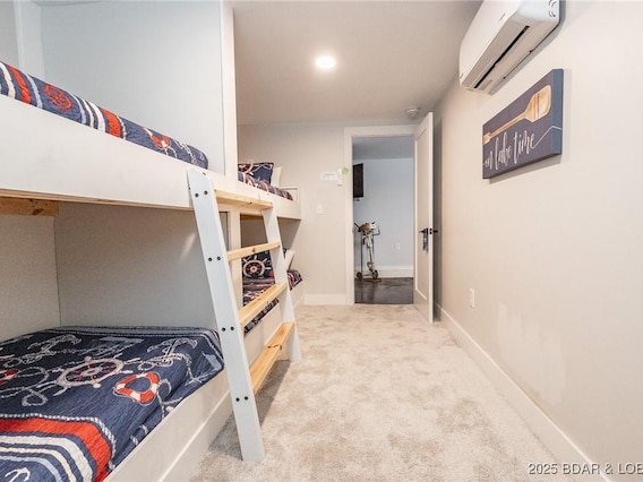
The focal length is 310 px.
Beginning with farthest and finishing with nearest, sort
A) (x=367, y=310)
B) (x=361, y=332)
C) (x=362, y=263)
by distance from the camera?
1. (x=362, y=263)
2. (x=367, y=310)
3. (x=361, y=332)

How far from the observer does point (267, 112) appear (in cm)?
301

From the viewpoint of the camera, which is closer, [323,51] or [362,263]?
[323,51]

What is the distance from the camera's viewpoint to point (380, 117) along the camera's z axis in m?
3.17

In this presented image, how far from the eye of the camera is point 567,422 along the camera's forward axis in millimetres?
1068

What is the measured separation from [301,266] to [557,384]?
2.58 m

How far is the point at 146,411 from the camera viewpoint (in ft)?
2.86

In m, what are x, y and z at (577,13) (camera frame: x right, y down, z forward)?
(0.84, -0.74, 0.99)

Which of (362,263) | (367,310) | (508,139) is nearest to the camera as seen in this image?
(508,139)

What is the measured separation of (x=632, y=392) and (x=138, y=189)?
1434mm

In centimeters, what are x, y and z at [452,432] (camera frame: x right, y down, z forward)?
(53, 77, 124)

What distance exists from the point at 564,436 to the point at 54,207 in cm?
232

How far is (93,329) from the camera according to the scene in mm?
1422

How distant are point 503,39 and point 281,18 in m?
1.09

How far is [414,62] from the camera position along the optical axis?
6.85ft

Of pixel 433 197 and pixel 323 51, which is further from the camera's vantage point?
pixel 433 197

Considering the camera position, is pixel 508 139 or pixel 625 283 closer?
pixel 625 283

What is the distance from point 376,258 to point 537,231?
13.7 feet

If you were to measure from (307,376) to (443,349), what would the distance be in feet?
3.20

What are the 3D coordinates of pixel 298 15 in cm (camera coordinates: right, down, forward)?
(-12, -118, 162)

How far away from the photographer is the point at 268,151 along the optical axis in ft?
11.1

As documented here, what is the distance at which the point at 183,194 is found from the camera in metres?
1.07

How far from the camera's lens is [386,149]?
454 centimetres
